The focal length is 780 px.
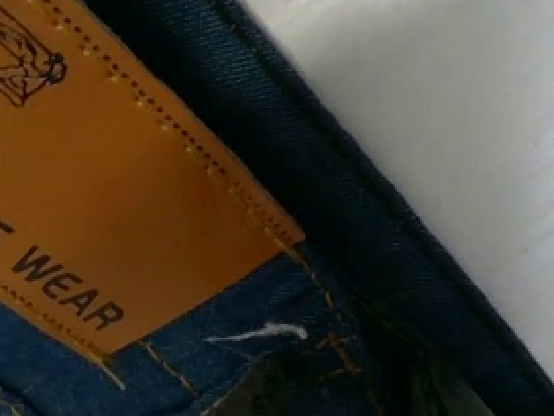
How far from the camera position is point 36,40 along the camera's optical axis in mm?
129

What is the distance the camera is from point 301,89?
0.13 m

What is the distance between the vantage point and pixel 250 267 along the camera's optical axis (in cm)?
14.2

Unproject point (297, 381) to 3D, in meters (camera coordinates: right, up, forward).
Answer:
(0.004, -0.035, 0.149)

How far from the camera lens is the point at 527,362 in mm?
146

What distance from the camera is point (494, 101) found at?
12.9 centimetres

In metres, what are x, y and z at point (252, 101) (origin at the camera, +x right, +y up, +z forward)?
(-0.004, 0.017, 0.131)

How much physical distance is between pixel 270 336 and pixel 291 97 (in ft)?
0.16

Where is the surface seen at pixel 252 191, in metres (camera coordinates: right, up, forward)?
(-0.004, 0.002, 0.136)

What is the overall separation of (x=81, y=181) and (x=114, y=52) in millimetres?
25

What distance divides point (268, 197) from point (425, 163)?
2.9 centimetres

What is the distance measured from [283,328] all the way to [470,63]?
0.198ft

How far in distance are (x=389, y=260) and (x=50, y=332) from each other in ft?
0.23

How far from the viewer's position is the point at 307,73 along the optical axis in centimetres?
13.3

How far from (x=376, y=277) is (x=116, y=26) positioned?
63mm

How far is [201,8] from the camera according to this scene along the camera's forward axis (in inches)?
4.94

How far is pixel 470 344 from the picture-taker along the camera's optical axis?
14.5cm

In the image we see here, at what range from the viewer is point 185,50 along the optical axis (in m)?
0.13
